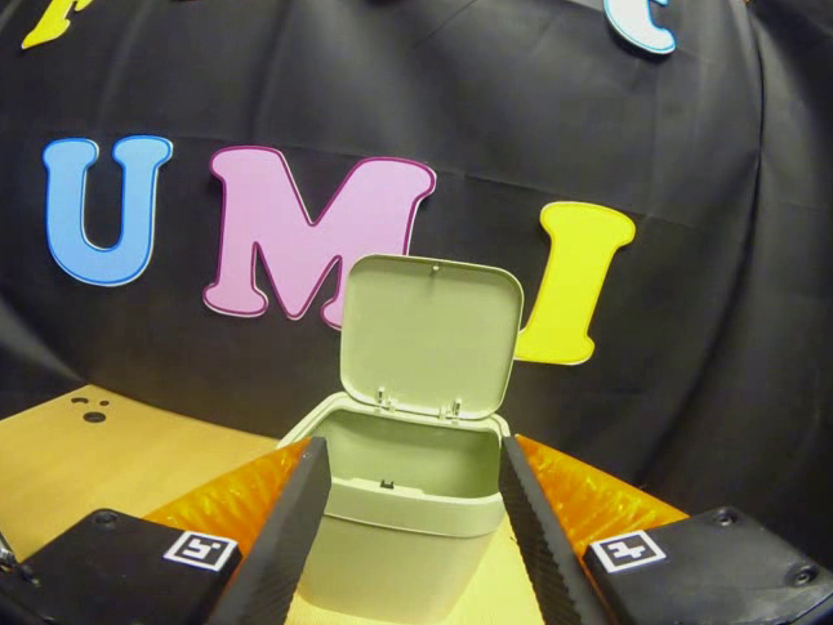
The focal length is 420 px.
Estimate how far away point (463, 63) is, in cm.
54.6
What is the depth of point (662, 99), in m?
0.545
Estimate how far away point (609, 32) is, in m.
0.531
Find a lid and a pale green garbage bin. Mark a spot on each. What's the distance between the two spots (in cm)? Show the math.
Lid: pixel (430, 315), depth ≈ 42.5 cm
Pale green garbage bin: pixel (411, 427), depth ≈ 44.5 cm
Difference across the image ≈ 15.3 cm
Depth difference = 44.5 - 42.5 = 2.0 cm
Total distance = √(difference across the image² + depth difference²) = √(15.3² + 2.0²) = 15.4 cm
